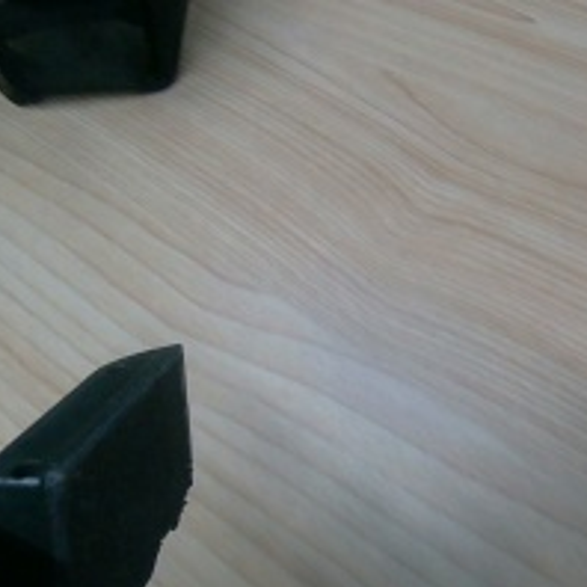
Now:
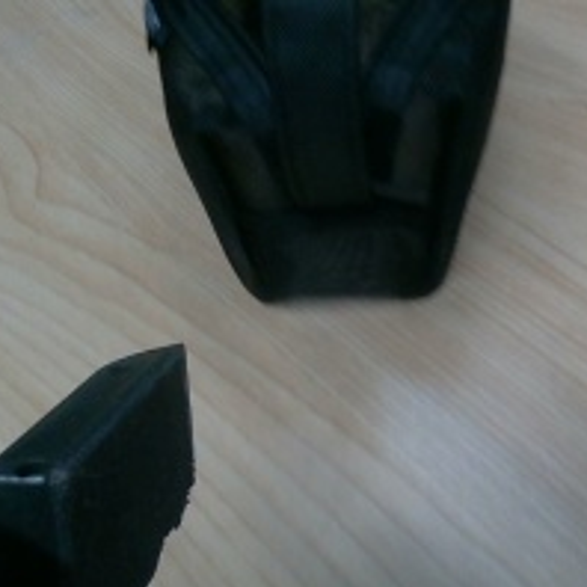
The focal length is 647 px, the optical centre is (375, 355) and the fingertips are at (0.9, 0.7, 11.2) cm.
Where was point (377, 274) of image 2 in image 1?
[112, 70]
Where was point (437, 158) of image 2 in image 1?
out of view
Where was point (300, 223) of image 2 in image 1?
[25, 15]
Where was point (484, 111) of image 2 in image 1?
out of view
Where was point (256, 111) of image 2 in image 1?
out of view
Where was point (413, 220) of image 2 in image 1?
[128, 11]
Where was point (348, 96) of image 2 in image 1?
out of view
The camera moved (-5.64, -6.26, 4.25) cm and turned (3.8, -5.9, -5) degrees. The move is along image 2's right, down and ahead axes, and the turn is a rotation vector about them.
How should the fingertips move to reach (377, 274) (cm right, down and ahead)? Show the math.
Match in image 1: (112, 70)
Lens distortion: small
Without the rotation = (112, 70) rotated by (-3.8, 5.9, 5) degrees = (215, 111)
Shift in y = 111 - 274 = -163 px
Pixels from centre = 111 - 355 = -244 px
Depth = (focal length * move down - pixels from centre * move ahead) / shift = (647 * (-6.26) - (-244) * 4.25) / (-163) = (-4050.22 - (-1037)) / (-163) = -3013.22 / (-163) = 18.5 cm
Right of the camera = (x - centre x) * depth / focal length = (377 - 375) * 18.5 / 647 = 0.1 cm
Down from the camera = (y - centre y) * depth / focal length = (274 - 355) * 18.5 / 647 = -2.3 cm
From the fingertips = (right, down, depth) - fingertips = (0.1, -2.3, 18.5) - (0.9, 0.7, 11.2) = (-0.8, -3.0, 7.3) cm
If I closed now, would that point be between the fingertips? no
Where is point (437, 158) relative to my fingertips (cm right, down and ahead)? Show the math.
Match in image 1: out of view, so can't triangulate
Depth by eye ~ 15.3 cm
Right of the camera = (x - centre x) * depth / focal length = (437 - 375) * 15.3 / 647 = 1.5 cm
Down from the camera = (y - centre y) * depth / focal length = (158 - 355) * 15.3 / 647 = -4.7 cm
From the fingertips = (right, down, depth) - fingertips = (1.5, -4.7, 15.3) - (0.9, 0.7, 11.2) = (0.6, -5.4, 4.1) cm
If I closed now, would that point be between the fingertips? no
